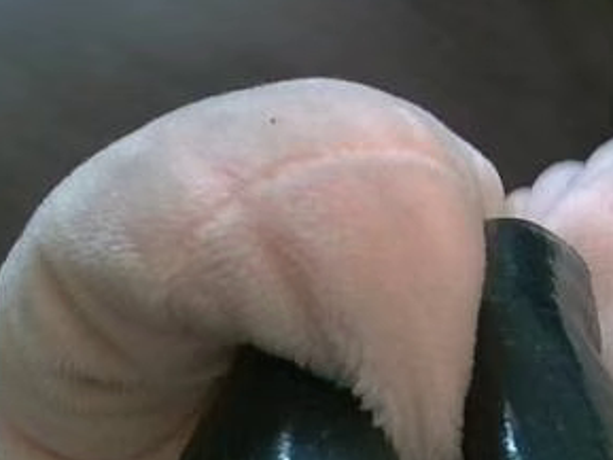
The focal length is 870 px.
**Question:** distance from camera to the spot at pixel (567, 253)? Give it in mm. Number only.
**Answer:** 79

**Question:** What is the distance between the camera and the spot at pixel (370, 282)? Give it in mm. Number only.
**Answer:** 62

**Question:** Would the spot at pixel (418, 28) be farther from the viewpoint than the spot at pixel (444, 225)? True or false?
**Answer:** true

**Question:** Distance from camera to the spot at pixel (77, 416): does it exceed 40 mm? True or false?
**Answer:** true

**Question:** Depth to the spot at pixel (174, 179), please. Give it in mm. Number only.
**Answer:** 70

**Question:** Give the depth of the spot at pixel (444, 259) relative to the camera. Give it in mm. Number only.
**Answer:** 65

